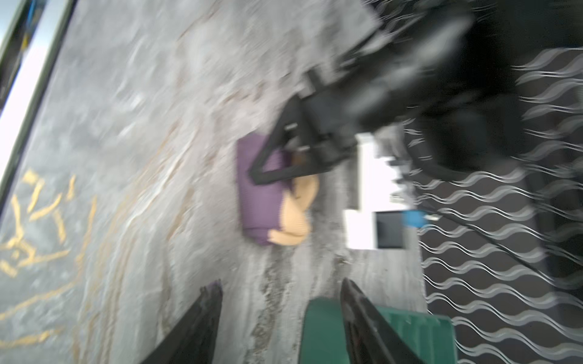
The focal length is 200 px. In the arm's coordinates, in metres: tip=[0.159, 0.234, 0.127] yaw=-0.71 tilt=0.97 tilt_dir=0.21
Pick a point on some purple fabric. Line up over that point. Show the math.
Purple fabric: pixel (260, 199)
Spot straight below the gripper: (192, 266)
Gap right in the picture ≈ 0.046 m
Gap up in the picture ≈ 0.055 m
Picture right, in the arm's axes = (cos(yaw), sin(yaw)) = (cos(-0.71), sin(-0.71)) = (0.758, -0.652)
Picture up, in the arm's axes = (-sin(yaw), cos(yaw)) = (0.652, 0.758)
Move = gap right · picture right + gap up · picture up = 0.046 · (0.758, -0.652) + 0.055 · (0.652, 0.758) = (0.071, 0.012) m
Goal = tip + move = (0.159, 0.234) + (0.071, 0.012) = (0.230, 0.246) m
Distance to move = √(0.071² + 0.012²) = 0.072 m
Lined up to begin with (within 0.02 m)? 0.072 ≥ 0.02, so no
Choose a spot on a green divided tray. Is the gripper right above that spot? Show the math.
Green divided tray: pixel (426, 331)
Spot straight below the gripper: (192, 266)
Gap right in the picture ≈ 0.337 m
Gap up in the picture ≈ -0.114 m
Picture right, in the arm's axes = (cos(yaw), sin(yaw)) = (cos(-0.71), sin(-0.71)) = (0.758, -0.652)
Picture up, in the arm's axes = (-sin(yaw), cos(yaw)) = (0.652, 0.758)
Move = gap right · picture right + gap up · picture up = 0.337 · (0.758, -0.652) + (-0.114) · (0.652, 0.758) = (0.181, -0.306) m
Goal = tip + move = (0.159, 0.234) + (0.181, -0.306) = (0.340, -0.072) m
Distance to move = √(0.181² + (-0.306)²) = 0.356 m
Lined up (within 0.02 m)? 0.356 ≥ 0.02, so no
